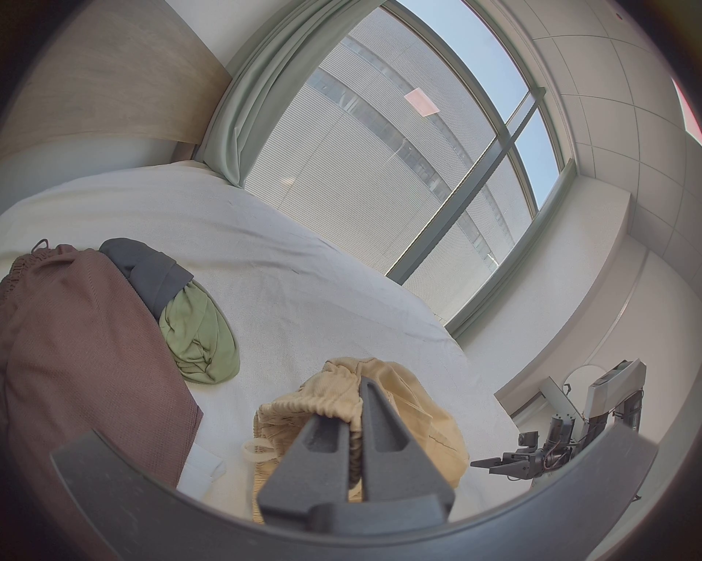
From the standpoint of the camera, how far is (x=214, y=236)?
0.401 m

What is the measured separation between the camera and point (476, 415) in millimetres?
515

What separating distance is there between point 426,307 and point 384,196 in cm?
94.3

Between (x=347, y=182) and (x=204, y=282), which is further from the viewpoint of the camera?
(x=347, y=182)

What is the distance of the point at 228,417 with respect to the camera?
16.7 centimetres

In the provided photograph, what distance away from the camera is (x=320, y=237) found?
1076mm

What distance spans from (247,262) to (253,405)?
1.083ft

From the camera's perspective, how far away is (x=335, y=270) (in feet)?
2.649

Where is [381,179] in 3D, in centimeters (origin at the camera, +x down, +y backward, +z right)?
(-69.0, -118.3, 21.1)

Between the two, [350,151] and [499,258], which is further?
[499,258]

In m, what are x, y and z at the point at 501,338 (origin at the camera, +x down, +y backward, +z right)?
(0.580, -1.550, 1.522)

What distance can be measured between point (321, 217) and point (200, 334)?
1134mm

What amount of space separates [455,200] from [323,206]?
102.2 cm

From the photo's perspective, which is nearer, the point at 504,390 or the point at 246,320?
the point at 246,320

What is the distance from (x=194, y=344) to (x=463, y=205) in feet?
5.443

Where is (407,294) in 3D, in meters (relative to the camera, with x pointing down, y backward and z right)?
(0.101, -1.409, 0.429)

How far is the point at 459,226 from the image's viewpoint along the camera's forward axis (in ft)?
4.711

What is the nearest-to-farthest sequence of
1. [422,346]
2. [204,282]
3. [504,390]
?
[204,282]
[422,346]
[504,390]

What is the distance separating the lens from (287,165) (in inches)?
38.86

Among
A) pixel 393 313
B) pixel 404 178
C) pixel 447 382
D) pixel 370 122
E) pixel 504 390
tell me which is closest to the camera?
pixel 447 382

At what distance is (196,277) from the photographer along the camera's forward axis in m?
0.282

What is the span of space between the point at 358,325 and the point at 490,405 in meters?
0.793

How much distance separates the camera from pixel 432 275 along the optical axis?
1635mm
